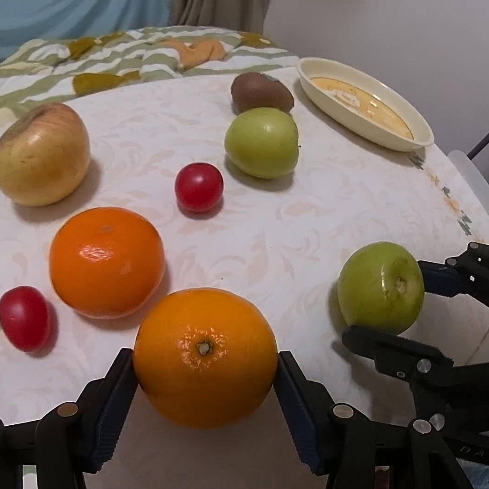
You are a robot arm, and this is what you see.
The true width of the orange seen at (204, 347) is 5.4 cm.
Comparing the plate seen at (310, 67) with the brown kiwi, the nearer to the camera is the brown kiwi.
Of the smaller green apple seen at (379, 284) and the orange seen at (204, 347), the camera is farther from the smaller green apple.
